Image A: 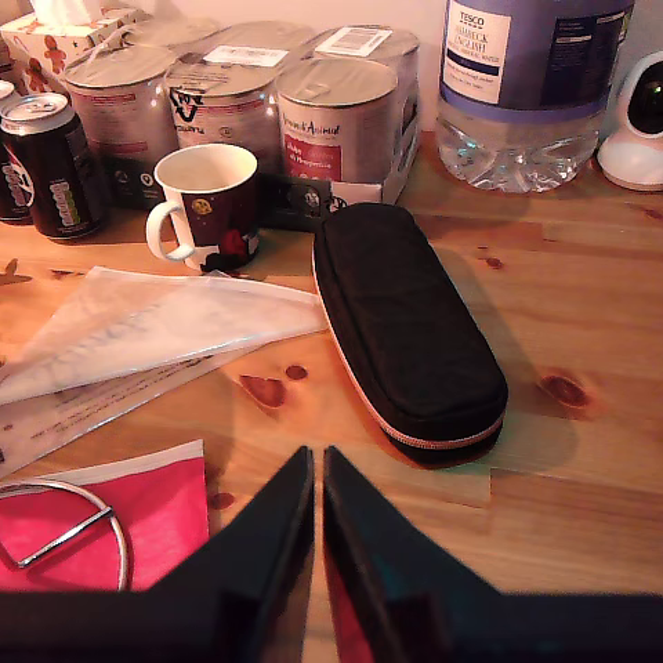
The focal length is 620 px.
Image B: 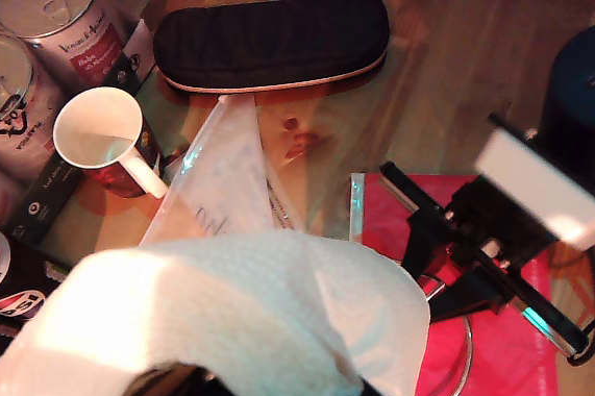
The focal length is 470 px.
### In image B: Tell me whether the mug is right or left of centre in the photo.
left

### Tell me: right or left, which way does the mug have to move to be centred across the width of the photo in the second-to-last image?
right

